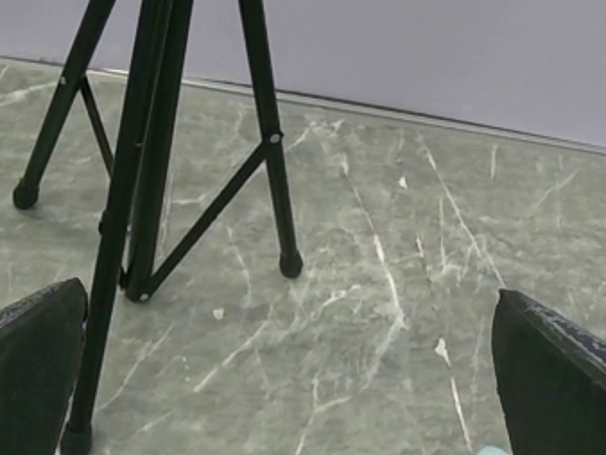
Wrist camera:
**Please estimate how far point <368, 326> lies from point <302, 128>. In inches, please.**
About 9.6 in apart.

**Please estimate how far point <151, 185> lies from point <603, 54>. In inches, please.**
About 21.4 in apart.

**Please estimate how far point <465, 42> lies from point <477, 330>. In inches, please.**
About 12.6 in apart.

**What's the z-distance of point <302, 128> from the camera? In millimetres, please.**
Maybe 709 mm.

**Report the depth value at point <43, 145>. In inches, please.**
I'd say 19.2 in.

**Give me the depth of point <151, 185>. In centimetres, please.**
Point <151, 185> sits about 42.9 cm away.

